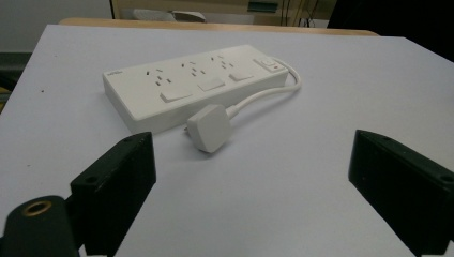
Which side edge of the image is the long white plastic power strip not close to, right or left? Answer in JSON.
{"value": "right"}

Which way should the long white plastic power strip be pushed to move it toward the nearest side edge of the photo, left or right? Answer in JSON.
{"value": "left"}

